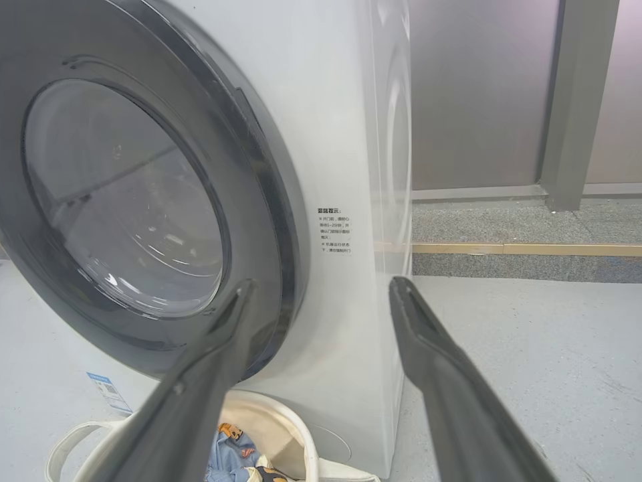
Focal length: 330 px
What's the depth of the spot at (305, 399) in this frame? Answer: 45.8 cm
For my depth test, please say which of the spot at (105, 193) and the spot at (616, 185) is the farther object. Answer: The spot at (616, 185)
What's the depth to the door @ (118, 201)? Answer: 44.1 cm
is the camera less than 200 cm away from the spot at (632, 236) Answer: Yep
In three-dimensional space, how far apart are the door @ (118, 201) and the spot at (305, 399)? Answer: 37.2 cm
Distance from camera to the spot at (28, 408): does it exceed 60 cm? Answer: Yep
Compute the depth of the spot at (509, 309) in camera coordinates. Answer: 85.3 cm
